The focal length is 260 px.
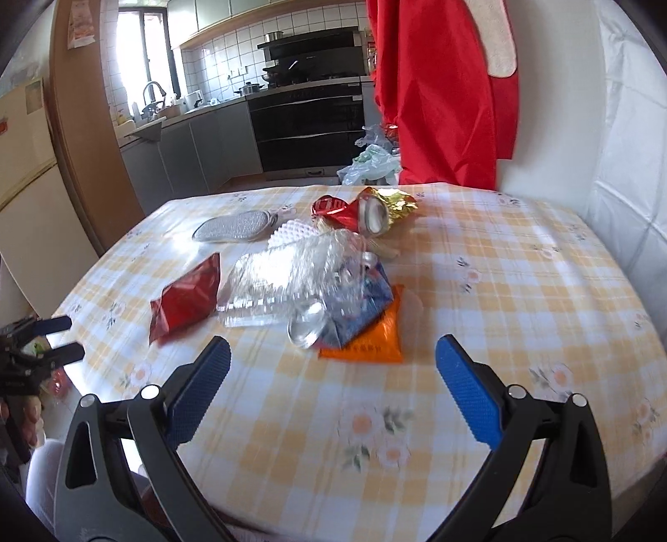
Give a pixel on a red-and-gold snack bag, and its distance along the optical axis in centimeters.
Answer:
(350, 216), 29.8 centimeters

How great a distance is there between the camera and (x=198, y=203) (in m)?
0.621

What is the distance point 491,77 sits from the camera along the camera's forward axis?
0.294 metres

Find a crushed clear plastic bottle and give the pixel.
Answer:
[288,279]

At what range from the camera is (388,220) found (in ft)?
1.093

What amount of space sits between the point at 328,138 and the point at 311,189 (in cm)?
145.4

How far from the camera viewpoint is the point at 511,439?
44 millimetres

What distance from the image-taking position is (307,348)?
0.831ft

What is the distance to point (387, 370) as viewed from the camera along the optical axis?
8.82 inches

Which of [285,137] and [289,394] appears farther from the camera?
[285,137]

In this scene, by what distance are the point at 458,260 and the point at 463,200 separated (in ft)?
0.643

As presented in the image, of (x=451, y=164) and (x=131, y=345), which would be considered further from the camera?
(x=451, y=164)

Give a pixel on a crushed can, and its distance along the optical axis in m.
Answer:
[375, 216], 0.311 m

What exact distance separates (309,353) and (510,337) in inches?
8.53

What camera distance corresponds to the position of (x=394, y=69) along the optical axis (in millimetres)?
371

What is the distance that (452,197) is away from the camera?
0.463 metres

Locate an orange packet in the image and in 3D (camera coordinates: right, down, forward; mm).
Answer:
[367, 346], at (31, 69, 225)

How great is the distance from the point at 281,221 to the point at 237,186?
1.801 meters

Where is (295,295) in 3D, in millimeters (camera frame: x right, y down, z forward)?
(-38, 24, 259)

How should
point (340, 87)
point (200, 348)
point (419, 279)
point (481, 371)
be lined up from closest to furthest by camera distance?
point (481, 371)
point (200, 348)
point (419, 279)
point (340, 87)

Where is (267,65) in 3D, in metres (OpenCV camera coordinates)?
(-0.612, -1.887, 1.746)

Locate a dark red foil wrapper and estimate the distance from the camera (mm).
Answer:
(187, 298), 277 mm
